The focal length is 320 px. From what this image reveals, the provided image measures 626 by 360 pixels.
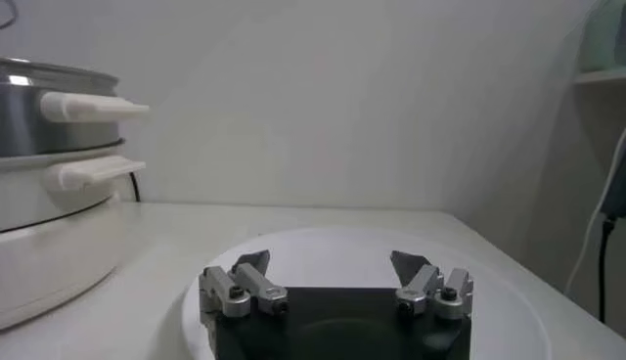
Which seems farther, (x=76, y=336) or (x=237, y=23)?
(x=237, y=23)

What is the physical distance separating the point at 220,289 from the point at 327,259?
27.2cm

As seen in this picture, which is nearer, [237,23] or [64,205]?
[64,205]

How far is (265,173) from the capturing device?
0.639 metres

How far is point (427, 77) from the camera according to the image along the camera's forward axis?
611mm

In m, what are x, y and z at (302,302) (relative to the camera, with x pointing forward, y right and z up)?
(0.155, -0.007, -0.059)

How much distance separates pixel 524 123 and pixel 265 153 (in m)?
0.522

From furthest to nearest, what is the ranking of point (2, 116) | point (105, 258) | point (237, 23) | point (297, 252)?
point (237, 23)
point (297, 252)
point (105, 258)
point (2, 116)

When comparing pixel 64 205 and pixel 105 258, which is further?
pixel 105 258

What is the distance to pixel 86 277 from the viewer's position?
0.315 m

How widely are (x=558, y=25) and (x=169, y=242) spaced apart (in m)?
0.781

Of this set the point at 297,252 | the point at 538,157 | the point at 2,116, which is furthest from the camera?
the point at 538,157

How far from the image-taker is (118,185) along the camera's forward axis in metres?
0.631

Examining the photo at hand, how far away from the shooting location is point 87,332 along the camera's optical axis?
0.275 m

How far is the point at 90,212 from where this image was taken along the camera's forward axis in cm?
31.9

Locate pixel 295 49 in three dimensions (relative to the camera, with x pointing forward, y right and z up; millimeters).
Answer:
(591, -38, 244)

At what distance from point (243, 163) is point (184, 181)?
12.3 centimetres

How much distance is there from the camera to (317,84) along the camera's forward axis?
0.605 metres

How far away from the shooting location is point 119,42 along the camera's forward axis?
0.584 metres

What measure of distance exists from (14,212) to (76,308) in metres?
0.109

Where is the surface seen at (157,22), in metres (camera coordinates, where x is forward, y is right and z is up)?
(0.579, -0.289, 0.288)

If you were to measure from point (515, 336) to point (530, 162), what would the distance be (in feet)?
1.686

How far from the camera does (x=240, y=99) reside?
1.989 ft
